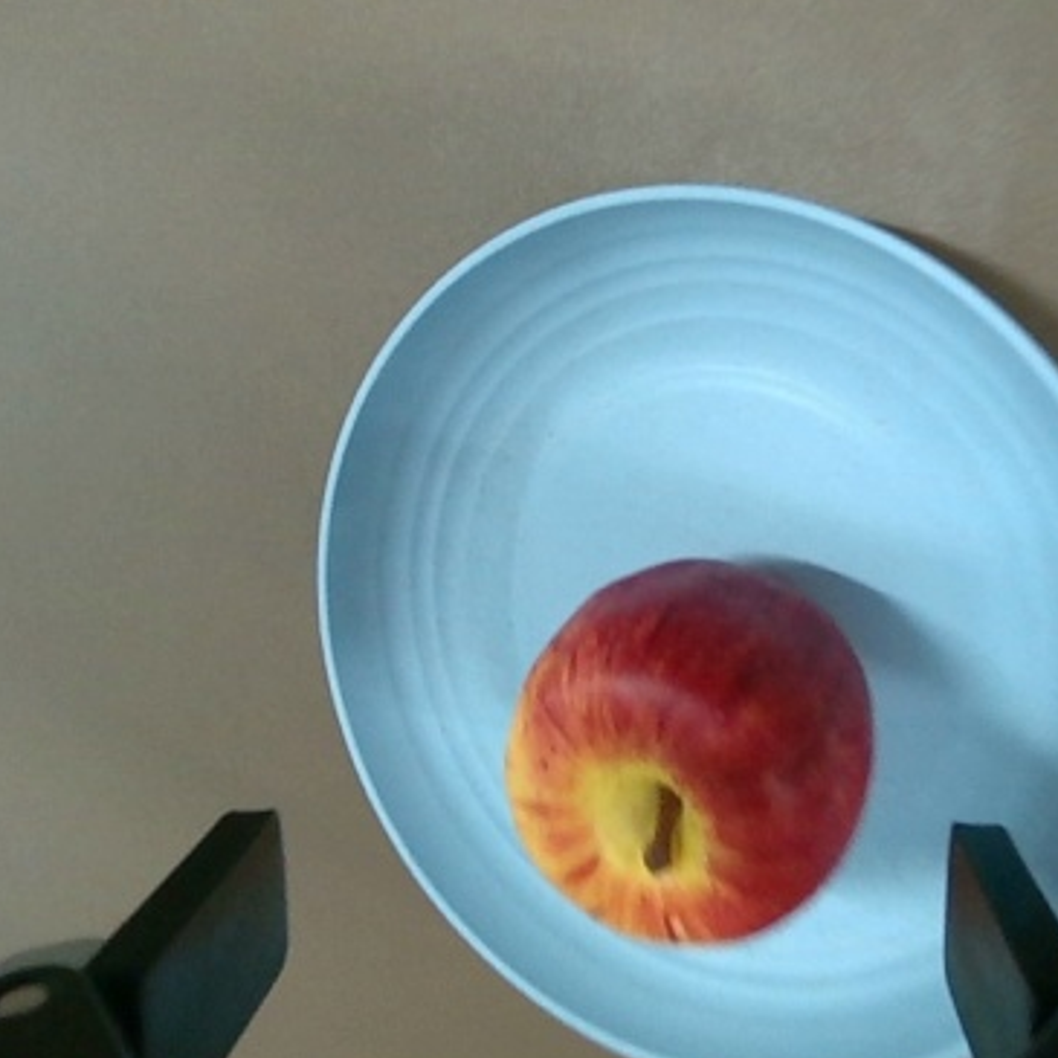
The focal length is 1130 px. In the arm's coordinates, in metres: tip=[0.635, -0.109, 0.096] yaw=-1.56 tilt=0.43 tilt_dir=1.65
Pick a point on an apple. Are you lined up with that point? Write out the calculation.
Apple: at (688, 746)
Going straight down, the gripper lands at: (714, 793)
Gap right in the picture ~ -0.005 m
Gap up in the picture ~ 0.008 m
Picture right, in the arm's axes = (cos(yaw), sin(yaw)) = (cos(-1.56), sin(-1.56)) = (0.011, -1.000)
Picture up, in the arm's axes = (-sin(yaw), cos(yaw)) = (1.000, 0.011)
Move = gap right * picture right + gap up * picture up = -0.005 * (0.011, -1.000) + 0.008 * (1.000, 0.011) = (0.008, 0.005) m
New position = tip + move = (0.635, -0.109) + (0.008, 0.005) = (0.643, -0.104) m
Distance to move = sqrt(0.008**2 + 0.005**2) = 0.009 m
Lined up (within 0.02 m)? 0.009 < 0.02, so yes
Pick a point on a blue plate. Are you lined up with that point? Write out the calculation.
Blue plate: at (624, 421)
Going straight down, the gripper lands at: (714, 793)
Gap right in the picture ~ -0.046 m
Gap up in the picture ~ 0.060 m
Picture right, in the arm's axes = (cos(yaw), sin(yaw)) = (cos(-1.56), sin(-1.56)) = (0.011, -1.000)
Picture up, in the arm's axes = (-sin(yaw), cos(yaw)) = (1.000, 0.011)
Move = gap right * picture right + gap up * picture up = -0.046 * (0.011, -1.000) + 0.060 * (1.000, 0.011) = (0.059, 0.047) m
New position = tip + move = (0.635, -0.109) + (0.059, 0.047) = (0.694, -0.062) m
Distance to move = sqrt(0.059**2 + 0.047**2) = 0.075 m
Lined up (within 0.02 m)? 0.075 >= 0.02, so no
